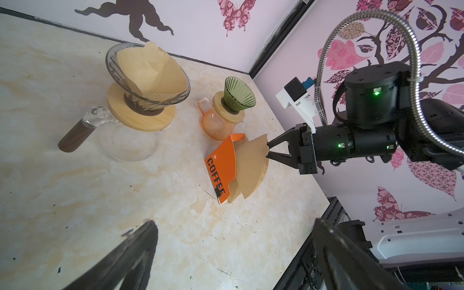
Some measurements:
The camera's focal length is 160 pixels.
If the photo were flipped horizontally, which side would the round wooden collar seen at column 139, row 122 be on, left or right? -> right
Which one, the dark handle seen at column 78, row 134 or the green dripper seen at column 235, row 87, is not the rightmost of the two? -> the dark handle
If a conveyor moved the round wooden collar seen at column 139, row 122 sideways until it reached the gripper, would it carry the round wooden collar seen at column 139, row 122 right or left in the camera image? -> right
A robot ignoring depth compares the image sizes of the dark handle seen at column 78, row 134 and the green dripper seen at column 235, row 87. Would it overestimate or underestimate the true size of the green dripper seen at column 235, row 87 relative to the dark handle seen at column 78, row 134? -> underestimate
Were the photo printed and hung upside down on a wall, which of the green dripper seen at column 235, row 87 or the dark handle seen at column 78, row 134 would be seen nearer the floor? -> the green dripper
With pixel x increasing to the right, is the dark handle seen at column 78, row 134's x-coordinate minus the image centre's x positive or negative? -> negative
